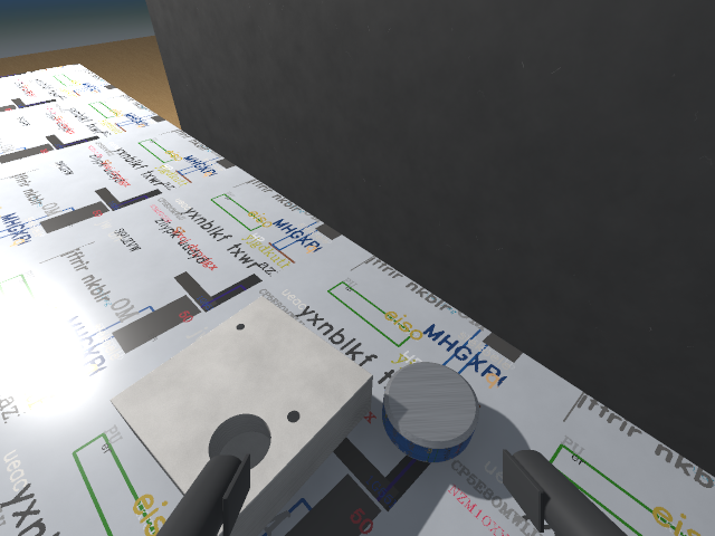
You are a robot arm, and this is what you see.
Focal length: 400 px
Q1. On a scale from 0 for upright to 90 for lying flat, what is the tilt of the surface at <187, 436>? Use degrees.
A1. 90

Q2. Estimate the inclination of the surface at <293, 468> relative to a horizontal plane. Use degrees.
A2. 89

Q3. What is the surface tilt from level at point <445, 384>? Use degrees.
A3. 0

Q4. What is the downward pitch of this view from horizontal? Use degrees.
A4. 41

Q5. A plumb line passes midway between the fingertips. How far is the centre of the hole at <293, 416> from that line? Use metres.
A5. 0.123

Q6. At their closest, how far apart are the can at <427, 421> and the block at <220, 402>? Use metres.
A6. 0.011

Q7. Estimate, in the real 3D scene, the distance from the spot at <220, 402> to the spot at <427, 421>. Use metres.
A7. 0.173

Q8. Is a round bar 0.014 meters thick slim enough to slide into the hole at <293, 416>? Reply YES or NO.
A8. NO

